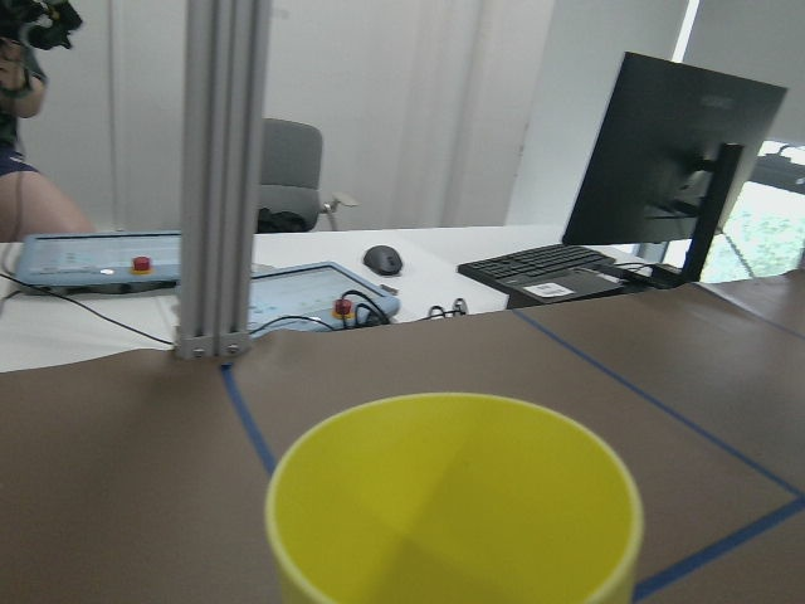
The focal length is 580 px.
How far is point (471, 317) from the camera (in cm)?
75.1
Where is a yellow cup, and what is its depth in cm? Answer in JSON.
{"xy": [418, 497], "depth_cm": 13.7}
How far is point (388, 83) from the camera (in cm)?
257.6
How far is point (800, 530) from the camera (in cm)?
45.1
